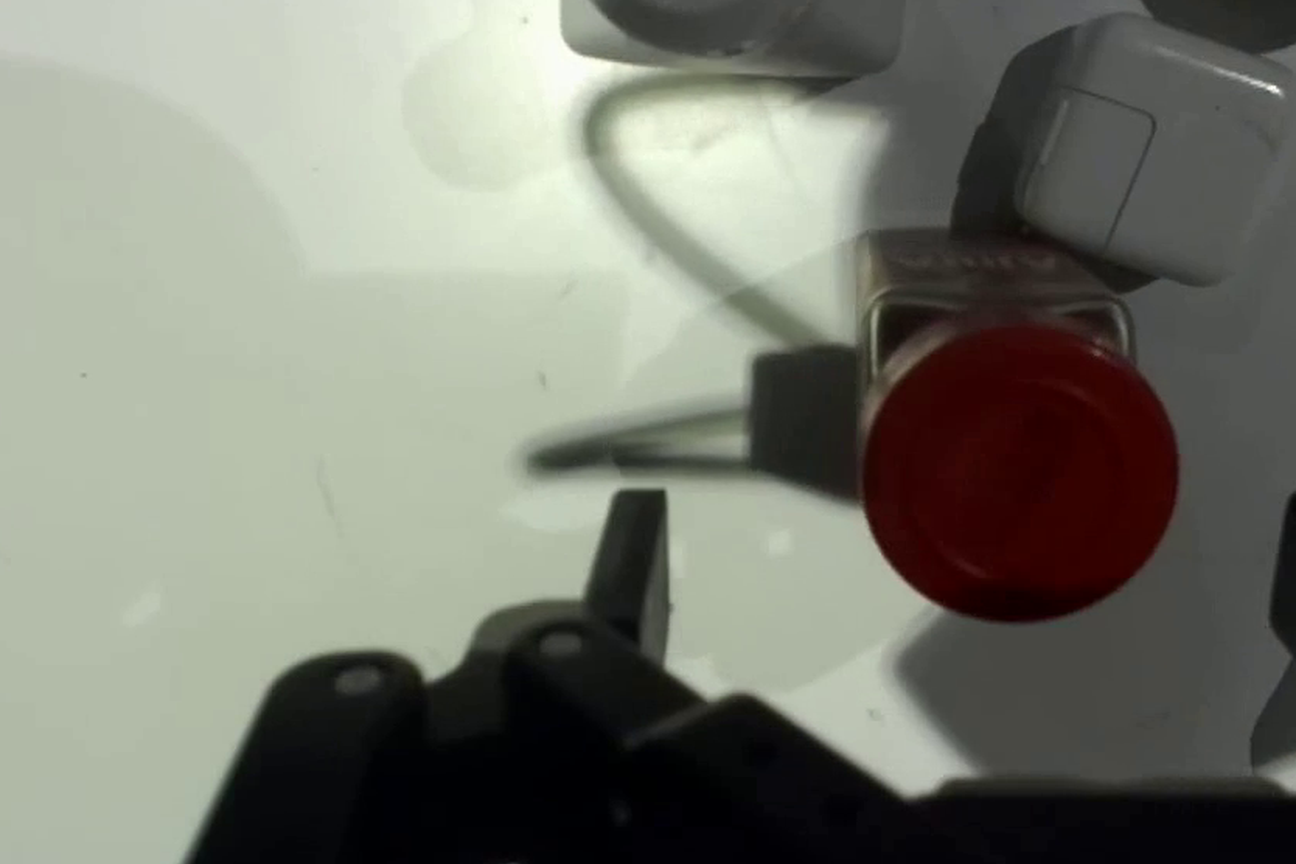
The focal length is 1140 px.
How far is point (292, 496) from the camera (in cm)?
28.4
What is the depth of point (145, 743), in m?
0.31
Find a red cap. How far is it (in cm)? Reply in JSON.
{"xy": [1023, 446], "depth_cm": 15.6}
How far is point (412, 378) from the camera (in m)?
0.27
